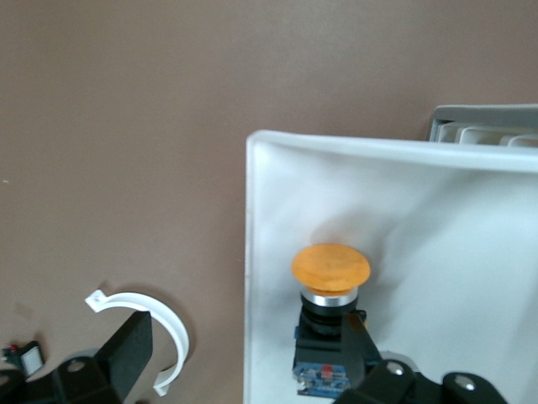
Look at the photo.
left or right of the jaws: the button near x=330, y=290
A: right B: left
A: right

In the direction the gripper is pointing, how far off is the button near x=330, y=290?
0.8 cm

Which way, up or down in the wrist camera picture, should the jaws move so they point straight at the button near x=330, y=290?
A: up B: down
A: up

